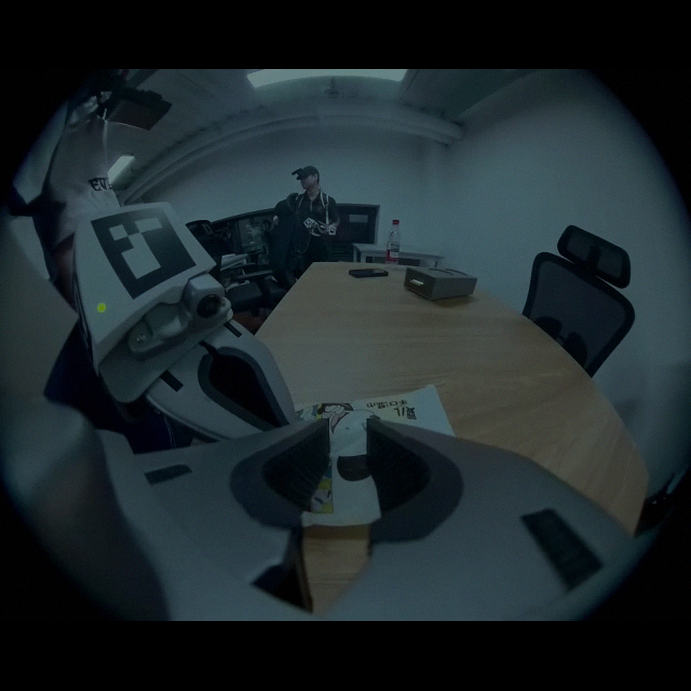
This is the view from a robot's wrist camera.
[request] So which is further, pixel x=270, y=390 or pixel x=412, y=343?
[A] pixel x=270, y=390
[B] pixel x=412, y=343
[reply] [B]
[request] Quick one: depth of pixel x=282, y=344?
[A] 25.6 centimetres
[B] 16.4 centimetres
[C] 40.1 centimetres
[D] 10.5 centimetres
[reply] [A]
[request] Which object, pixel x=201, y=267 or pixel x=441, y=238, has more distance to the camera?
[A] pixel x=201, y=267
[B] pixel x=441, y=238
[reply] [B]
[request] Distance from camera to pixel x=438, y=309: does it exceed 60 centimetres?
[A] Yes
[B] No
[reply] [B]
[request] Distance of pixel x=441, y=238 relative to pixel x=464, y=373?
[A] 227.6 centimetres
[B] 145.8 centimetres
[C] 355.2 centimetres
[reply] [A]
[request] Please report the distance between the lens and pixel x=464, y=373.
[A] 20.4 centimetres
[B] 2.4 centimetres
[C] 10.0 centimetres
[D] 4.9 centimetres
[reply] [A]
